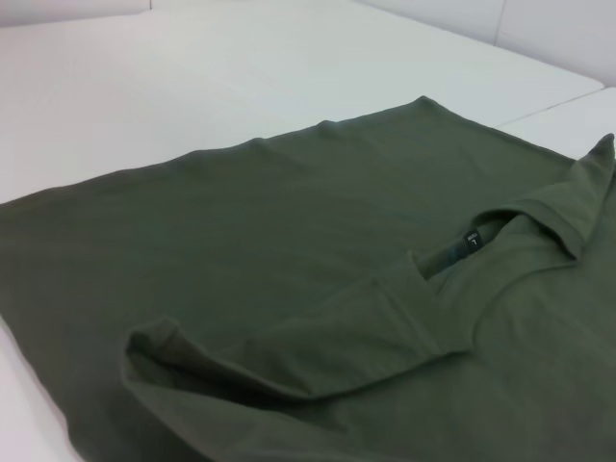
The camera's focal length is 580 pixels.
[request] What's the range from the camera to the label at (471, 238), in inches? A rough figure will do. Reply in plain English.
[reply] The z-distance from the camera to the label at (471, 238) is 17 inches.
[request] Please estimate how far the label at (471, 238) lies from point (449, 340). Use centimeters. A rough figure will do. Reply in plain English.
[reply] distance from the label at (471, 238) to point (449, 340) is roughly 11 centimeters
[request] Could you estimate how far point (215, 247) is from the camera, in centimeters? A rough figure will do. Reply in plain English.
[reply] Seen from the camera, point (215, 247) lies at a depth of 42 centimeters.
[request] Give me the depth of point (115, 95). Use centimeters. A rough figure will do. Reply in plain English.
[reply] Measured from the camera, point (115, 95) is 64 centimeters away.
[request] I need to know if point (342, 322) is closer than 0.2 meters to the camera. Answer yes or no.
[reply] no
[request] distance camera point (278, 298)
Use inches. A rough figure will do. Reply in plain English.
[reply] The camera is separated from point (278, 298) by 15 inches.
